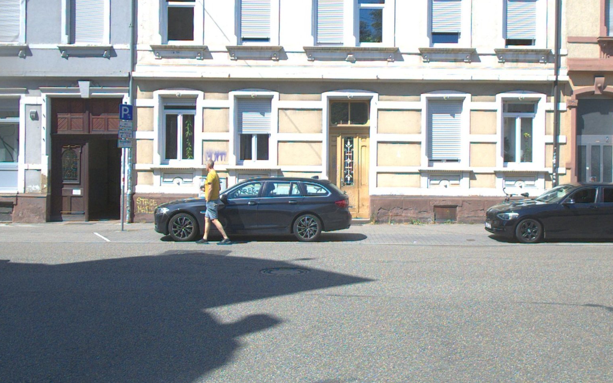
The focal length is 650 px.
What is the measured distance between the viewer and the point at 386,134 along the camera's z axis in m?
20.2

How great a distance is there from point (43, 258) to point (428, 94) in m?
12.6

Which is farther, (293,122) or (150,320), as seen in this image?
(293,122)

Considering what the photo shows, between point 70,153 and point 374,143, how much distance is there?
10.4m

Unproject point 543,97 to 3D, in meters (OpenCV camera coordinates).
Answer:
(7.42, -2.82, 20.01)

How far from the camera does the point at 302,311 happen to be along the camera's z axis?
7.24m

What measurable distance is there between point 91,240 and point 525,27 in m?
14.2

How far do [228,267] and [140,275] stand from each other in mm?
1397

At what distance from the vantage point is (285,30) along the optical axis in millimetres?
20163

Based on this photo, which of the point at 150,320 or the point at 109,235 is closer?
the point at 150,320

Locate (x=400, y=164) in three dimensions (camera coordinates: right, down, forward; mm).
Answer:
(2935, -795, 20178)

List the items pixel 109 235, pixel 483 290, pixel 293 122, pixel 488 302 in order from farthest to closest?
1. pixel 293 122
2. pixel 109 235
3. pixel 483 290
4. pixel 488 302

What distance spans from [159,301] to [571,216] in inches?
429

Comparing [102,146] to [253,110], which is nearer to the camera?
[253,110]

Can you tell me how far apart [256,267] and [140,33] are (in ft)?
39.9

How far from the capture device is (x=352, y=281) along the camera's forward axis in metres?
9.05

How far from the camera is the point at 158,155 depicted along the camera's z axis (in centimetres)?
2033

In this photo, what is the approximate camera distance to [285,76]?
20.0 meters

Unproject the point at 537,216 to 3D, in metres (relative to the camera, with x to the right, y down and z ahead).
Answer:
(5.66, 0.58, 15.71)

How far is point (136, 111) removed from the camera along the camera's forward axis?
66.6 feet

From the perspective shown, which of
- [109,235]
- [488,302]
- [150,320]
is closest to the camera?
[150,320]

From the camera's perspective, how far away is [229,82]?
66.5ft

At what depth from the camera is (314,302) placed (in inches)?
303
